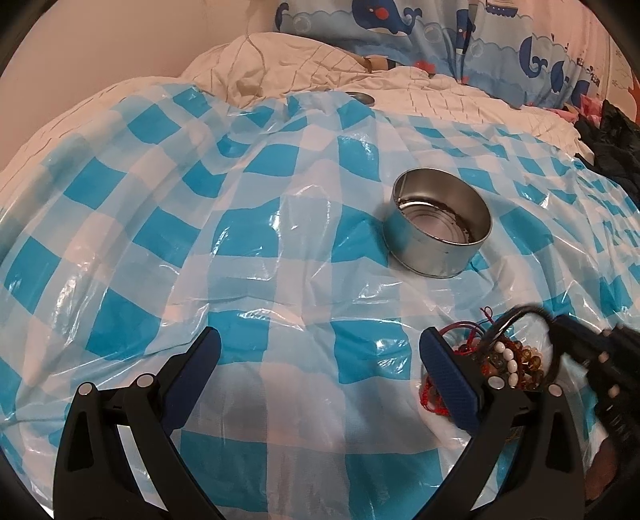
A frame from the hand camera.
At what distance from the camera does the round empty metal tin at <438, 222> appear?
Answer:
9.2 inches
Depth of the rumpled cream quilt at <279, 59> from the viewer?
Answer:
24.1 inches
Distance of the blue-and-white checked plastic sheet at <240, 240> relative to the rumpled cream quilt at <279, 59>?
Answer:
30.6 inches
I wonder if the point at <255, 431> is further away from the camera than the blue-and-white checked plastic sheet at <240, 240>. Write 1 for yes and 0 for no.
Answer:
0
